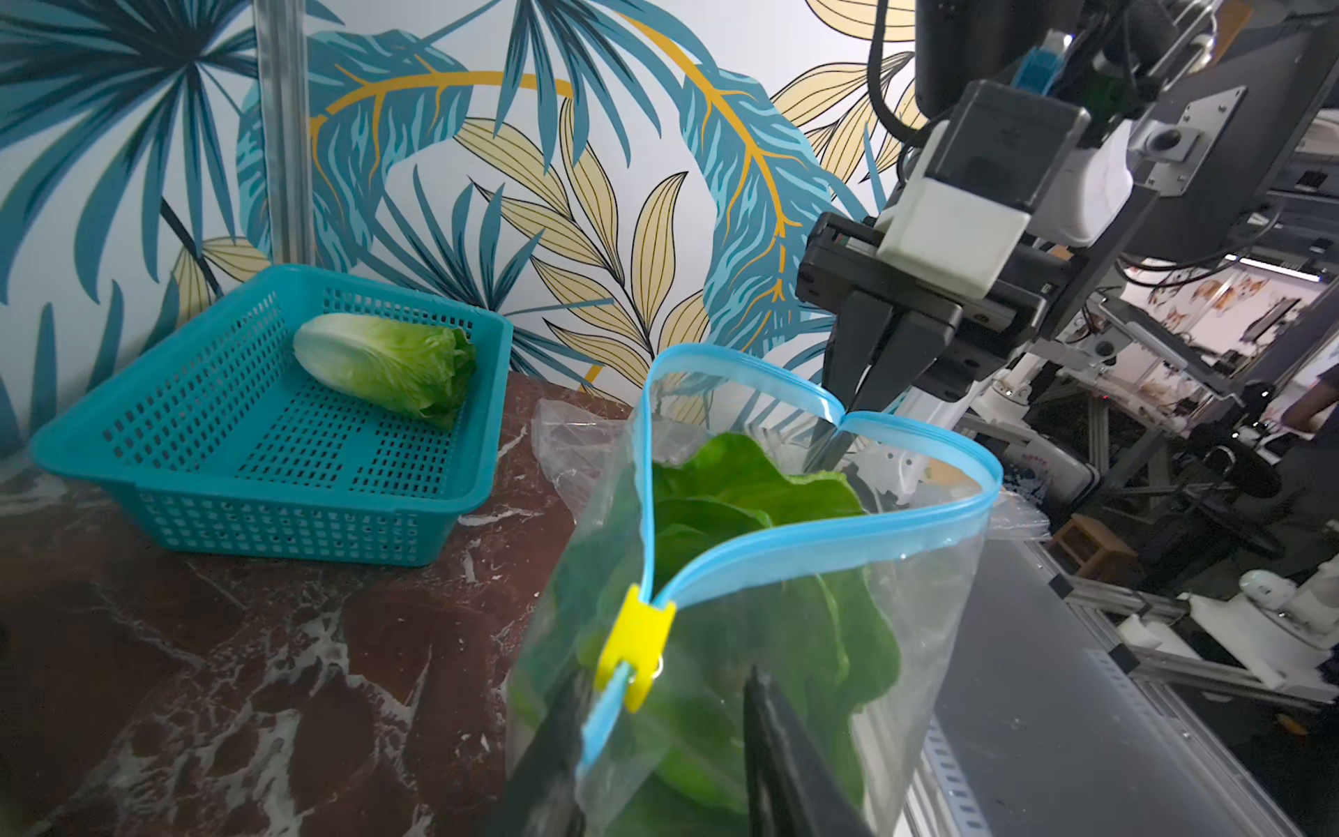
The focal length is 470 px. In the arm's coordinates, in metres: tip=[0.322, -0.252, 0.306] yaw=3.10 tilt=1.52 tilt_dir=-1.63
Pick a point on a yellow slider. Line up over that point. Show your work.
Yellow slider: pixel (634, 644)
Spot straight below the gripper: (668, 681)
Error right in the picture ≈ -0.011 m
Error up in the picture ≈ -0.005 m (measured in the arm's xy plane; from this camera angle, the point appears above the landing spot)
Picture right, in the arm's axes = (cos(yaw), sin(yaw)) = (cos(3.10), sin(3.10)) = (-0.999, 0.042)
Picture up, in the arm's axes = (-sin(yaw), cos(yaw)) = (-0.042, -0.999)
Move = error right × picture right + error up × picture up = -0.011 × (-0.999, 0.042) + (-0.005) × (-0.042, -0.999) = (0.011, 0.005) m
Target = tip + move = (0.322, -0.252) + (0.011, 0.005) = (0.333, -0.247) m
Length of the move = √(0.011² + 0.005²) = 0.012 m
Lined up before the move (within 0.02 m)? 0.012 < 0.02, so yes
